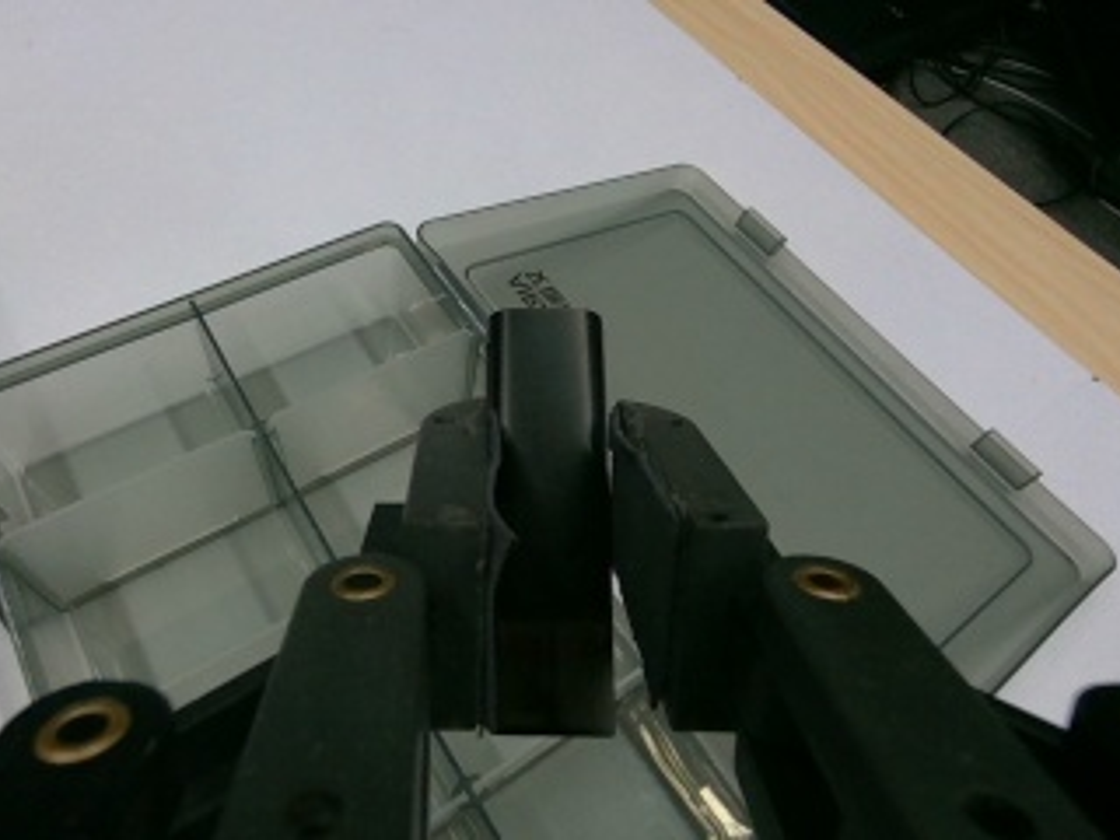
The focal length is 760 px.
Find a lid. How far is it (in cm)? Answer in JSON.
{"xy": [901, 491], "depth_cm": 24.2}
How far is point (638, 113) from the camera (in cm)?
34.1
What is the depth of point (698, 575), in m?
0.072
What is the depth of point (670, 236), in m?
0.293
